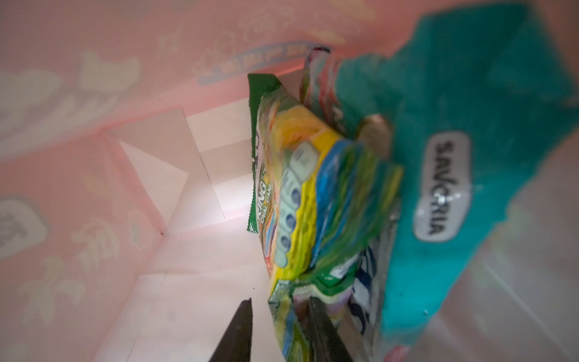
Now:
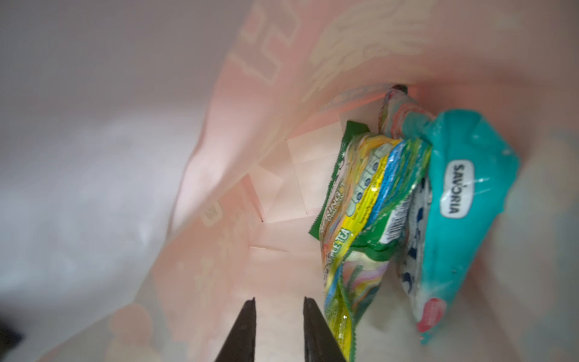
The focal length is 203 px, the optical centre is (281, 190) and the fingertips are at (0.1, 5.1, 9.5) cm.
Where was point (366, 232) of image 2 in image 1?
[310, 273]
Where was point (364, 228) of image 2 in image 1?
[306, 273]
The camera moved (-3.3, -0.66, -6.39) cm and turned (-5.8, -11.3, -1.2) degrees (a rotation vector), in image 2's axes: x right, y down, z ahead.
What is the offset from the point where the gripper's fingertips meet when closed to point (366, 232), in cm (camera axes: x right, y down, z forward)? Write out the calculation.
In image 1: (310, 273)
Lens distortion: small
Without the rotation = (310, 273) rotated by (5.8, 11.3, 1.2) degrees = (349, 254)
Parallax in y = 254 - 232 = 22 px
Pixels from centre = 254 - 190 = 64 px
Depth = (focal length * move down - pixels from centre * move ahead) / parallax = (203 * (-0.66) - 64 * (-6.39)) / 22 = (-133.98 - (-408.96)) / 22 = 274.98 / 22 = 12.5 cm
Right of the camera ~ 5.3 cm
Down from the camera ~ 2.4 cm
Offset = (right, down, depth) - fingertips = (5.3, 2.4, 12.5) - (0.1, 5.1, 9.5) = (5.2, -2.7, 3.0) cm
Between the fingers? no
